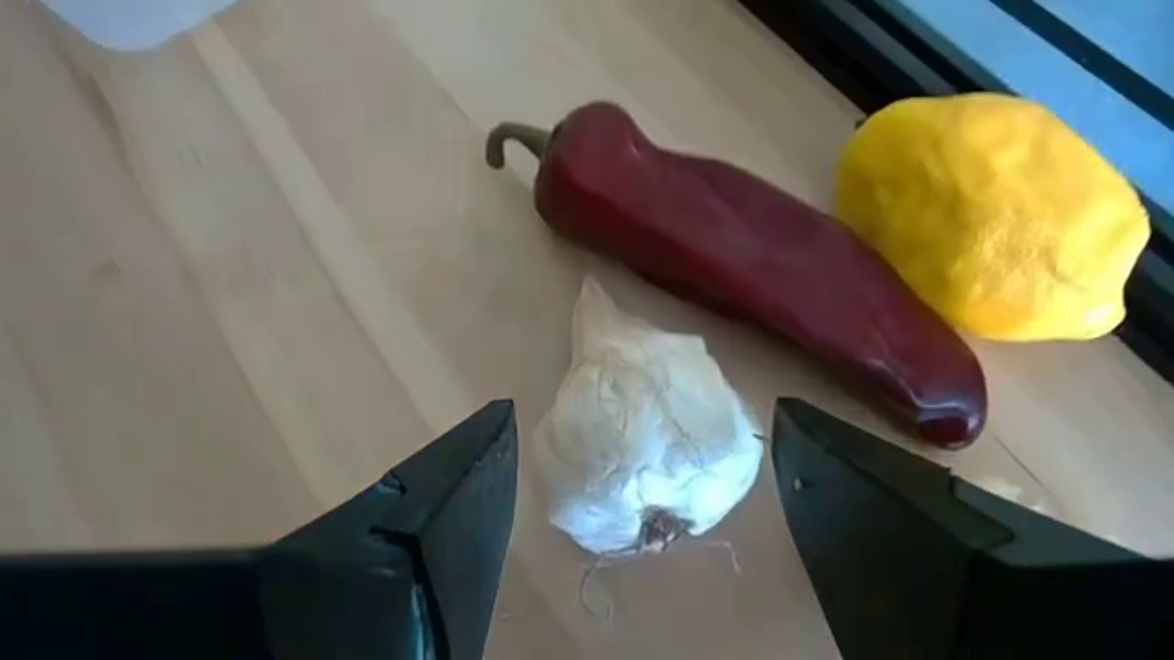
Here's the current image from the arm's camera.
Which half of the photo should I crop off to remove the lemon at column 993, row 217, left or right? Right
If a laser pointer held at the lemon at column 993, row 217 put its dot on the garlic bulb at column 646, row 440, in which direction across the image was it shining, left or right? Left
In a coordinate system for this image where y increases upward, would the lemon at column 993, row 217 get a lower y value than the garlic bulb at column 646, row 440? No
